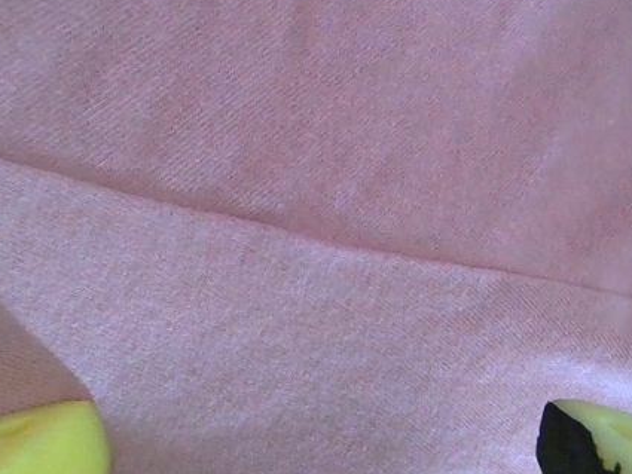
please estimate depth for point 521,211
Approximately 11.1 cm.
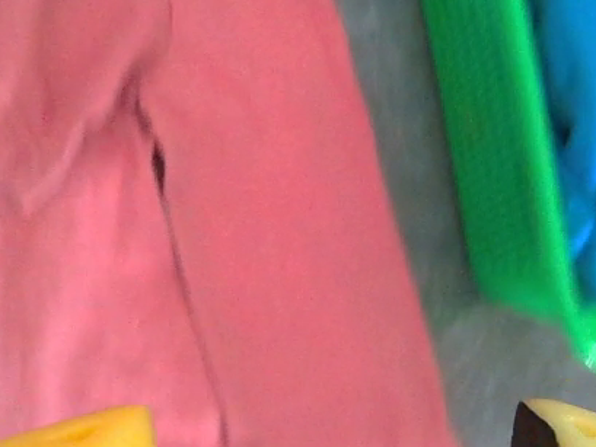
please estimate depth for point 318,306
Approximately 32.7 cm.
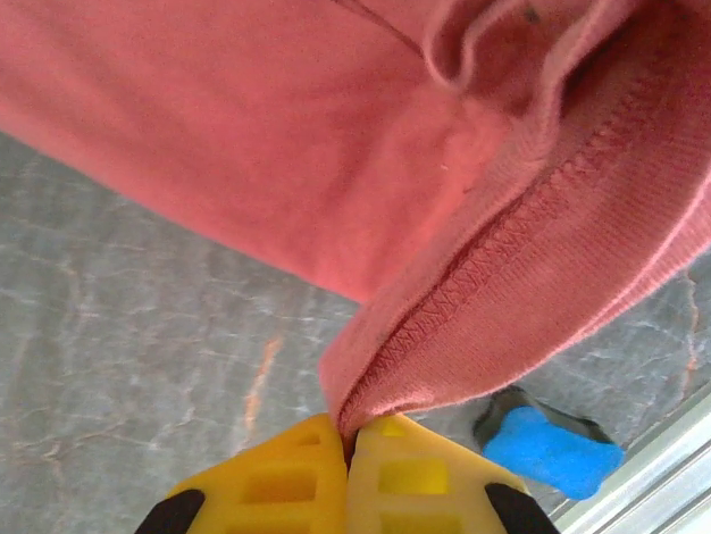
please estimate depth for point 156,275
Approximately 19.7 cm.
